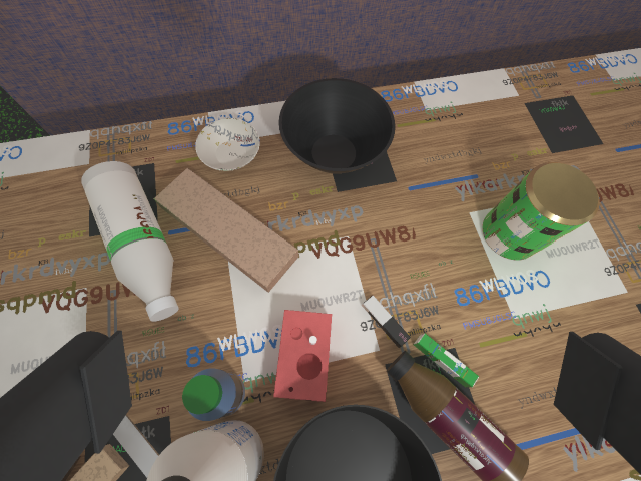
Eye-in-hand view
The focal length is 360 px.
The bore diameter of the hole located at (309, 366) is 2.6 cm.
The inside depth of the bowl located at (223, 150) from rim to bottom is 2.1 cm.
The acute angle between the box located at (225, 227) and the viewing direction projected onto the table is 57°.
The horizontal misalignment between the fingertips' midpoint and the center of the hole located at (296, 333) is 5.5 cm.
